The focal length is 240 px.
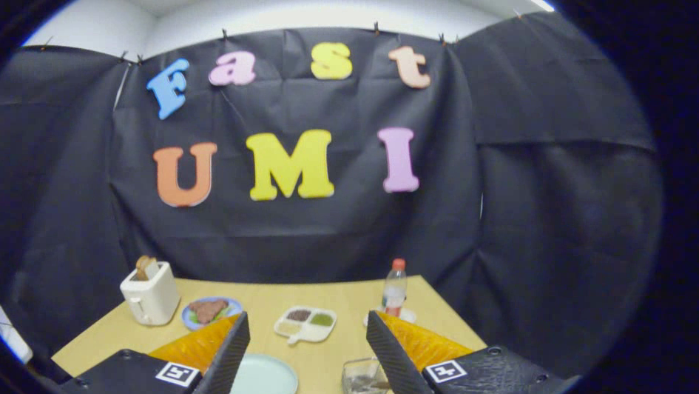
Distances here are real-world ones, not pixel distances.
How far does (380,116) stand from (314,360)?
1024 mm

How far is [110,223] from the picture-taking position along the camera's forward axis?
0.68 m

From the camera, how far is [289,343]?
1.537 ft

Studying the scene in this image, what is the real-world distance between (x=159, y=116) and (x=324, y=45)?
2.892ft

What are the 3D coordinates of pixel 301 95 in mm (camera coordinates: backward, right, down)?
(-920, -188, -503)

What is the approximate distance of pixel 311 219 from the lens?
958mm

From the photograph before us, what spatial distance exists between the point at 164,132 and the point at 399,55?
3.946 feet

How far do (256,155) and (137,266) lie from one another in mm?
665

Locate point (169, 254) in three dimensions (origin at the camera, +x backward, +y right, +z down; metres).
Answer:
(-0.823, -0.810, 0.295)

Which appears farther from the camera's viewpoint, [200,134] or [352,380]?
[200,134]

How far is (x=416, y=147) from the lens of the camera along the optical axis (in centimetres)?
99.6

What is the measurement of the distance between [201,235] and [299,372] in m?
0.77

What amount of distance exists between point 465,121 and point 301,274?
1106 millimetres

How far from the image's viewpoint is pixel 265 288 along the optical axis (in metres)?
0.80

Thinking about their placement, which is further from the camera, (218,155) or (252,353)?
(218,155)

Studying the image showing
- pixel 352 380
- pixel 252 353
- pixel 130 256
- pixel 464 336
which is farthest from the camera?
pixel 130 256

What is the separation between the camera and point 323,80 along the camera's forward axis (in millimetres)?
932

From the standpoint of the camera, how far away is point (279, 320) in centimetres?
56.8

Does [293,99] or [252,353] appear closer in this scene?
[252,353]

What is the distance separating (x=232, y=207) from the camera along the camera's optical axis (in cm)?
89.7

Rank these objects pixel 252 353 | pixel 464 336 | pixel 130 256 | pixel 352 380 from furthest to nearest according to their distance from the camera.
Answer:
1. pixel 130 256
2. pixel 464 336
3. pixel 252 353
4. pixel 352 380

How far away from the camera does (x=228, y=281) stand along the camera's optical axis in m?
0.90

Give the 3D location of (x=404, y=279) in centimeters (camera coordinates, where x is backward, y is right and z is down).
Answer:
(-57.2, 14.8, 23.9)
